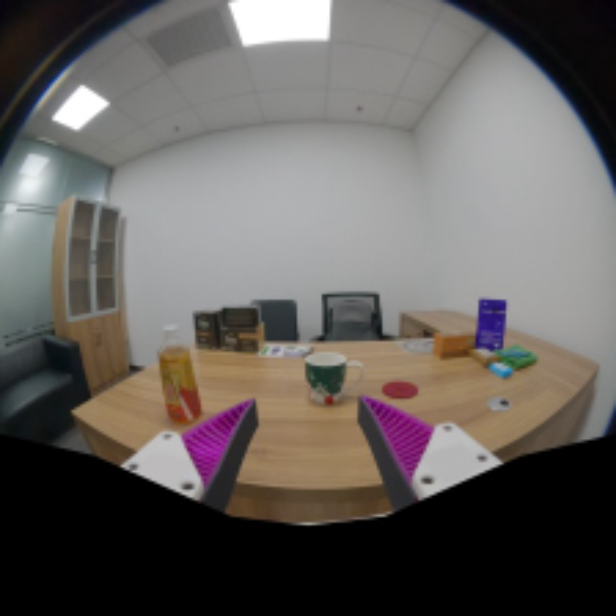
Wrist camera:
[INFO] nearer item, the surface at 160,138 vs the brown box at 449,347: the brown box at 449,347
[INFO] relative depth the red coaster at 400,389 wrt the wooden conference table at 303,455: 0.21 m
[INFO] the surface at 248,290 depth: 2.01 m
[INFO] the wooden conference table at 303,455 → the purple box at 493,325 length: 0.77 m
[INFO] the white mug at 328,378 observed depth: 0.46 m
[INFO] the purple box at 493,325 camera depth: 0.67 m
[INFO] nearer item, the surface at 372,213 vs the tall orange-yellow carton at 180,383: the tall orange-yellow carton at 180,383
